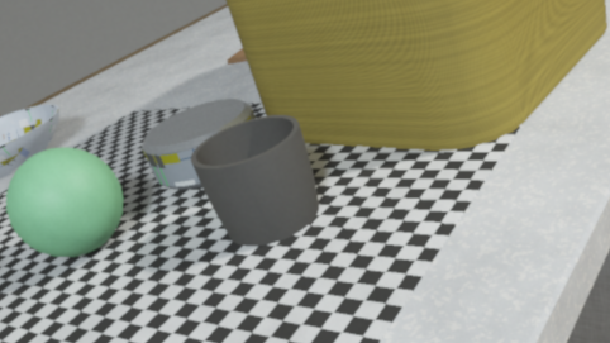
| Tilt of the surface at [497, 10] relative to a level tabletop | 90 degrees |
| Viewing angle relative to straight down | 66 degrees |
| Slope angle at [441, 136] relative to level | 90 degrees |
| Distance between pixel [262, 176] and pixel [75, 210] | 121mm |
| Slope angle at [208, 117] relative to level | 0 degrees |
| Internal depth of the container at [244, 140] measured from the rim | 49mm |
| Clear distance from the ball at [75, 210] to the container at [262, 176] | 65mm |
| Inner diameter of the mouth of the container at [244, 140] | 56mm |
